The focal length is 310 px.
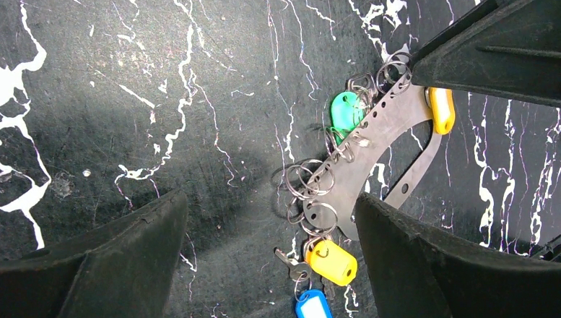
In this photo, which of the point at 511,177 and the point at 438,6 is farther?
the point at 511,177

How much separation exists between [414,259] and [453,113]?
0.20 meters

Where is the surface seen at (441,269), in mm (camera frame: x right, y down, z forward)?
(38, 26, 74)

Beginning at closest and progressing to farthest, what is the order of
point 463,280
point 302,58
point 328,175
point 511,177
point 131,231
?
point 463,280
point 131,231
point 302,58
point 328,175
point 511,177

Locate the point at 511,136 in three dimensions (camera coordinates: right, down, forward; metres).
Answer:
(0.230, -0.023, 0.311)

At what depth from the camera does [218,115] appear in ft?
0.53

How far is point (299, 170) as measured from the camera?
19.2cm

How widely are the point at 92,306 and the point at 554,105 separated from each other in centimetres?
21.4

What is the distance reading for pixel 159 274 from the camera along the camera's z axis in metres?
0.11

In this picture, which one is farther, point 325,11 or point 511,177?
point 511,177

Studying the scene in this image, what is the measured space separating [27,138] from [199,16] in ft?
0.30

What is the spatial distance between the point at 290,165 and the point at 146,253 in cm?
10.4

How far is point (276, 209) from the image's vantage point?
18.8cm

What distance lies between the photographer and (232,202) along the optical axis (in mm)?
174

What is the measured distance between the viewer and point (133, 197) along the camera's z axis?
0.15m

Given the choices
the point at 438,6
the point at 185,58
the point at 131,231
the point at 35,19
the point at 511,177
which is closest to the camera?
the point at 131,231

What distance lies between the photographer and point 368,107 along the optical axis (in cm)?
21.3

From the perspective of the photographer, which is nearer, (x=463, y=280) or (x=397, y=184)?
(x=463, y=280)

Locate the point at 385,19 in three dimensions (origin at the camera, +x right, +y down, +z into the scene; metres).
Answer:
(0.071, -0.094, 0.209)

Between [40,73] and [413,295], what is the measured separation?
158mm

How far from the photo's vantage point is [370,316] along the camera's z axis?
24.5 cm

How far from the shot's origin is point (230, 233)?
17.6 cm

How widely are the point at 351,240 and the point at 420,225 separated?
128 millimetres
